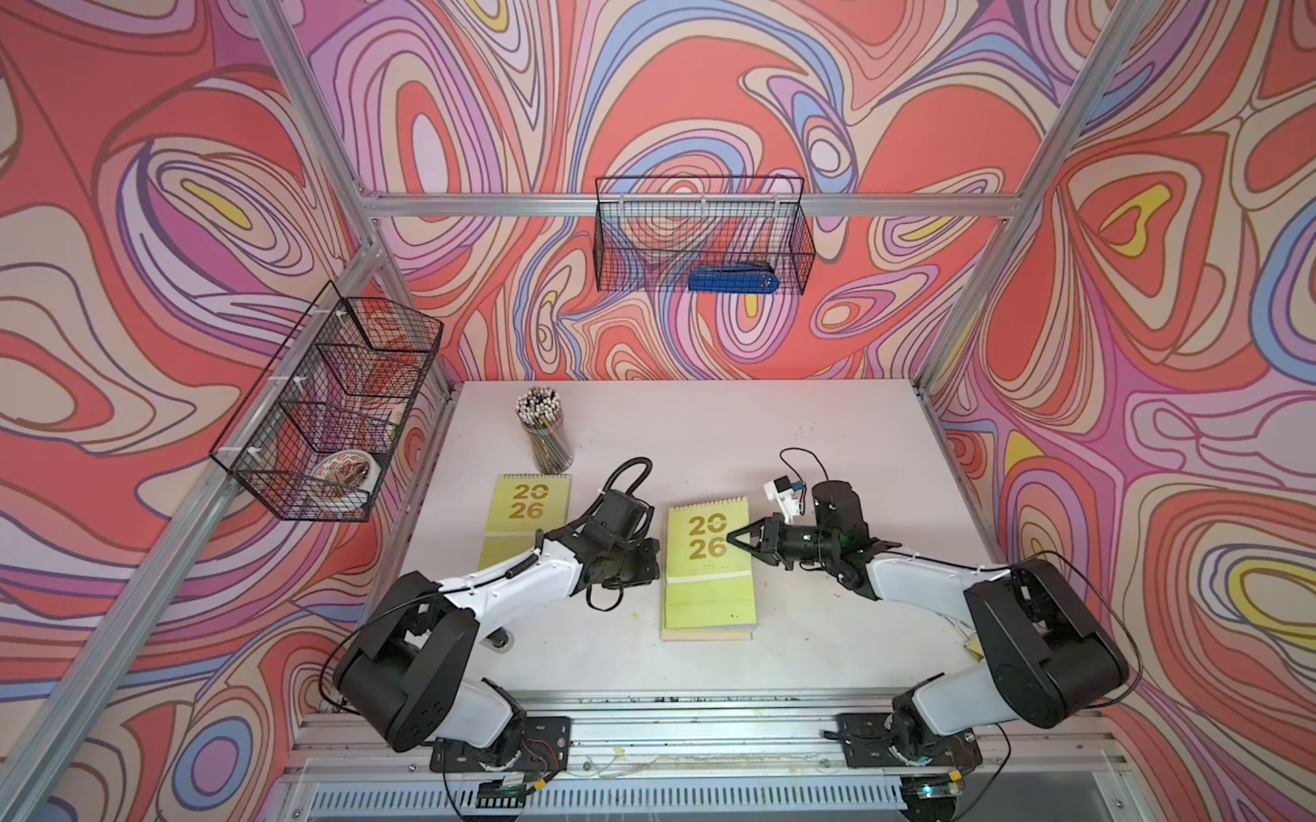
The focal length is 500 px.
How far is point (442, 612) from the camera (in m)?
0.473
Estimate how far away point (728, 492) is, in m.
1.016
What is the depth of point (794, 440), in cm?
113.1
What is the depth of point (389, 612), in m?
0.443
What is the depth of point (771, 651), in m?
0.841
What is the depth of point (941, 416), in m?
1.212
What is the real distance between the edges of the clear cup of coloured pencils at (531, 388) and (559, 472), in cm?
19.3
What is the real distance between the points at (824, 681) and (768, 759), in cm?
14.9
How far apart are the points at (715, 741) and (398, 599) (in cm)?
54.8
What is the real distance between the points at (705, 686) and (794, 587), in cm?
23.8
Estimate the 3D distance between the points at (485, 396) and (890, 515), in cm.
94.9
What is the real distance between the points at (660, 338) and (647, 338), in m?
0.030
